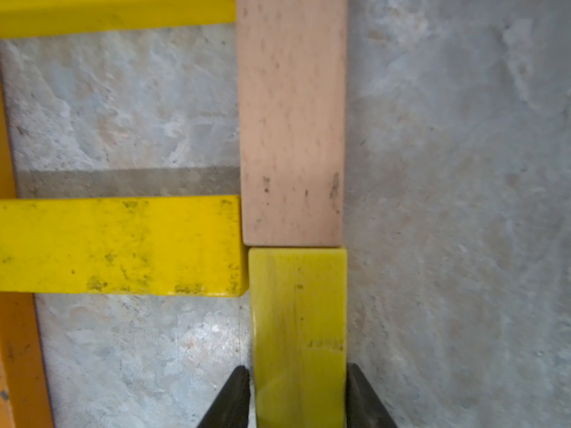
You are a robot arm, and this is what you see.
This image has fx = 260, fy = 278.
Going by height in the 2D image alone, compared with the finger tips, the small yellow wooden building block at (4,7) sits higher.
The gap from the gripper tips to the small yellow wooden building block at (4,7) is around 14.1 cm.
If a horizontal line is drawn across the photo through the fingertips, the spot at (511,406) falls below it.
